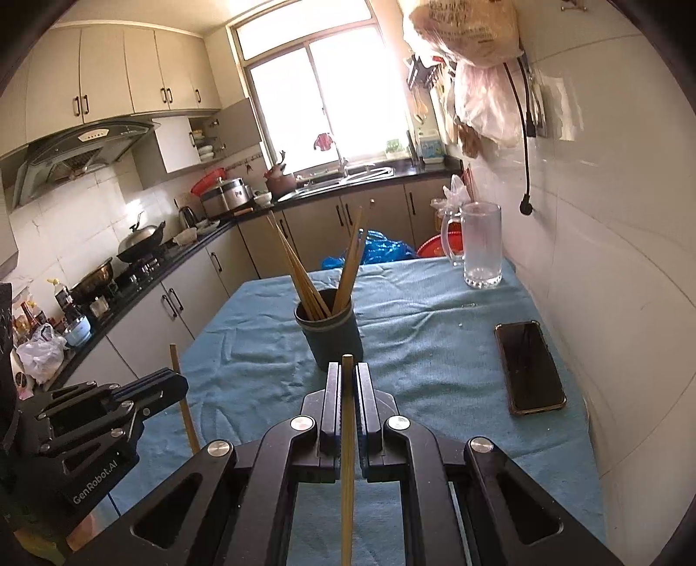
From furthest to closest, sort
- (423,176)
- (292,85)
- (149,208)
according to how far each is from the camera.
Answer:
1. (292,85)
2. (149,208)
3. (423,176)

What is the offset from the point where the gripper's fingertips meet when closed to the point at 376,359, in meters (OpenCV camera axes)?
(0.049, 0.051, 0.263)

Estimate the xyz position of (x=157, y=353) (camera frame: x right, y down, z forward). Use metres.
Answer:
(-0.840, 0.238, 0.979)

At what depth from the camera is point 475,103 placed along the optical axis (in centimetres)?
46.4

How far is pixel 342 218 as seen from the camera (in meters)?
1.509

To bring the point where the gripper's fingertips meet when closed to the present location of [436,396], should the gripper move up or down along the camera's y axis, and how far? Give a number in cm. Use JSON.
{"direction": "down", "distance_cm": 8.4}

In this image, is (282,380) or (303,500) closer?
(303,500)

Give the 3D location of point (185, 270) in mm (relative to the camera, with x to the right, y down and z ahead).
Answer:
(-812, -159, 1197)

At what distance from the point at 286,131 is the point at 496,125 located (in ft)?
6.046

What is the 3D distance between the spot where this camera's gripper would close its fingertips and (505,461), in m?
0.087

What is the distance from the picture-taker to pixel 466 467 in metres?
0.060

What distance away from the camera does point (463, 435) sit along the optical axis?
25.4 centimetres

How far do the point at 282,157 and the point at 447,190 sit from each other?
121.9 cm

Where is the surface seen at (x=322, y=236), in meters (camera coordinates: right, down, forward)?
(-0.126, -0.392, 1.597)

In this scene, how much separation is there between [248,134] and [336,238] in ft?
3.999

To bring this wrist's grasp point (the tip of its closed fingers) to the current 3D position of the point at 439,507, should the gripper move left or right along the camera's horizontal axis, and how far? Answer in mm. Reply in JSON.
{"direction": "right", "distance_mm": 21}

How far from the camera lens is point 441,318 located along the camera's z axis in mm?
426

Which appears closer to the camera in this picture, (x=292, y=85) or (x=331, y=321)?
(x=331, y=321)

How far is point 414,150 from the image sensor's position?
157.0 centimetres

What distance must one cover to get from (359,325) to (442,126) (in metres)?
1.477

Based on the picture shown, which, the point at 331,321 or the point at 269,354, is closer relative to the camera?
the point at 331,321

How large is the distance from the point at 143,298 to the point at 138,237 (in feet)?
1.360

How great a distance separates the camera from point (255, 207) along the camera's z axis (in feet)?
5.429

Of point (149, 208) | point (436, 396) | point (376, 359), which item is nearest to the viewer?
point (436, 396)

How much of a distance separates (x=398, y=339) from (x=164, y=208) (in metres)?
1.972

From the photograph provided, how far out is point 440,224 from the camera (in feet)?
3.870

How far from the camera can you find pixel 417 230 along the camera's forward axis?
145.8cm
